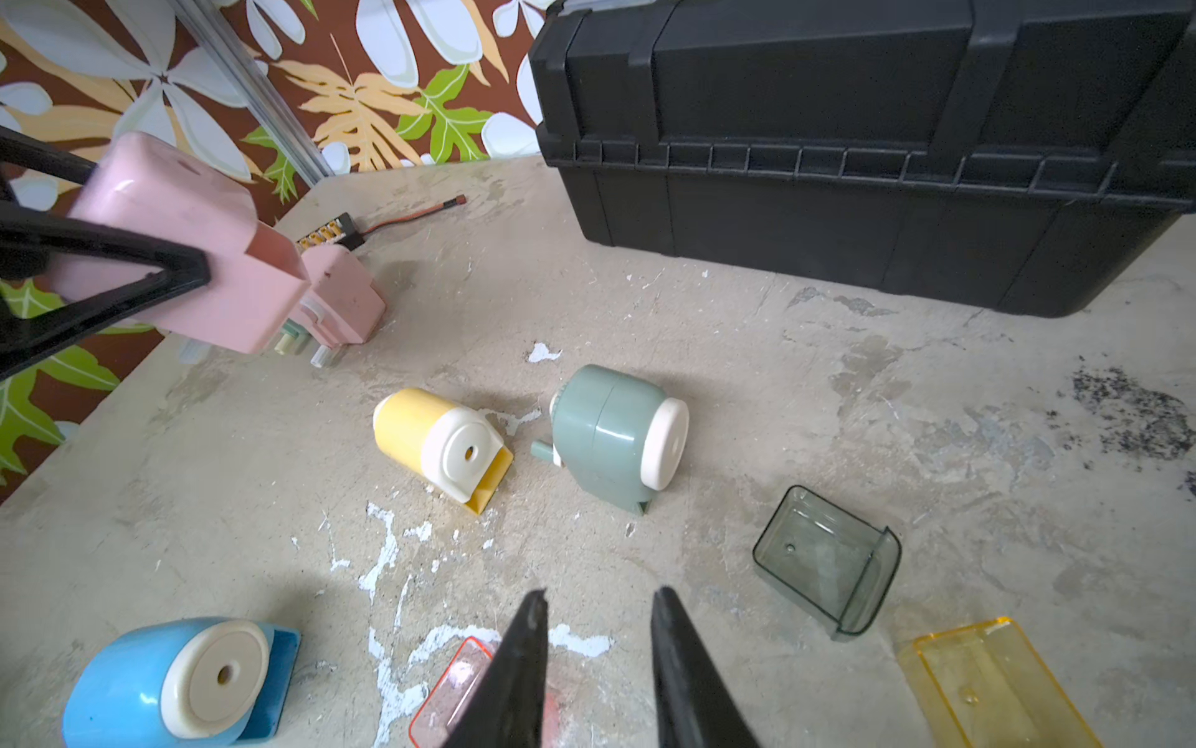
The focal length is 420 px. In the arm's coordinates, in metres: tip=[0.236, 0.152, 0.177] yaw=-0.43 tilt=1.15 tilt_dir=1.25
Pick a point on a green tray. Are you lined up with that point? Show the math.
Green tray: at (827, 564)
Going straight down, the gripper lands at: (675, 680)
Error right in the picture ≈ 0.091 m
Error up in the picture ≈ 0.049 m
Picture right, in the arm's axes = (cos(yaw), sin(yaw)) = (cos(-0.43), sin(-0.43)) = (0.909, -0.417)
Picture up, in the arm's axes = (-sin(yaw), cos(yaw)) = (0.417, 0.909)
Move = error right × picture right + error up × picture up = 0.091 × (0.909, -0.417) + 0.049 × (0.417, 0.909) = (0.103, 0.007) m
Target = tip + move = (0.236, 0.152) + (0.103, 0.007) = (0.339, 0.159) m
Length of the move = √(0.103² + 0.007²) = 0.103 m
Lined up (within 0.02 m)? 0.103 ≥ 0.02, so no
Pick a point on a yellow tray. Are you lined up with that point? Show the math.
Yellow tray: at (989, 680)
Going straight down, the gripper lands at: (675, 680)
Error right in the picture ≈ 0.145 m
Error up in the picture ≈ -0.003 m
Picture right, in the arm's axes = (cos(yaw), sin(yaw)) = (cos(-0.43), sin(-0.43)) = (0.909, -0.417)
Picture up, in the arm's axes = (-sin(yaw), cos(yaw)) = (0.417, 0.909)
Move = error right × picture right + error up × picture up = 0.145 × (0.909, -0.417) + (-0.003) × (0.417, 0.909) = (0.131, -0.063) m
Target = tip + move = (0.236, 0.152) + (0.131, -0.063) = (0.367, 0.089) m
Length of the move = √(0.131² + (-0.063)²) = 0.145 m
Lined up (within 0.02 m)? 0.145 ≥ 0.02, so no
